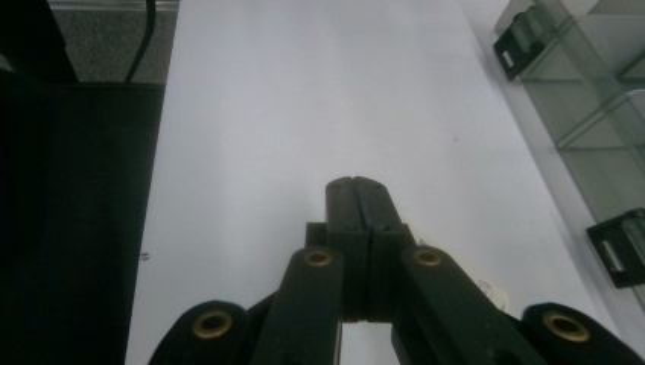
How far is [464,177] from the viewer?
15.7 cm

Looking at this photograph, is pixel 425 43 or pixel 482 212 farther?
pixel 425 43

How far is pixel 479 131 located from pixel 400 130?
43mm

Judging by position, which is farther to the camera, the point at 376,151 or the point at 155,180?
the point at 376,151

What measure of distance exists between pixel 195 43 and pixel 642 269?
0.732 ft

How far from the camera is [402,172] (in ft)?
0.51

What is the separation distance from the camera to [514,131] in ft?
0.57

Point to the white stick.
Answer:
(490, 288)

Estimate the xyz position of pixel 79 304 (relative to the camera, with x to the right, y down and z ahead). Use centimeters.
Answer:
(-8.6, 4.4, 11.7)

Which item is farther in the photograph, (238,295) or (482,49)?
(482,49)

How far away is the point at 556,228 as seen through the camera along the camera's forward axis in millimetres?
150

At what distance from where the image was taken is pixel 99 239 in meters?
0.13

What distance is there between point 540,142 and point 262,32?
0.533 ft

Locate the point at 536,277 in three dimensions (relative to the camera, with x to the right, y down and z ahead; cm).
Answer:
(9.0, 4.0, 13.8)

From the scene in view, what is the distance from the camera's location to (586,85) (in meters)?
0.15

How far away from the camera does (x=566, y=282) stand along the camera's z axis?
0.454ft

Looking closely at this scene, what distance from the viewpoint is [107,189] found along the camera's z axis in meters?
0.14

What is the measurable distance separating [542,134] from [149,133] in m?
0.20
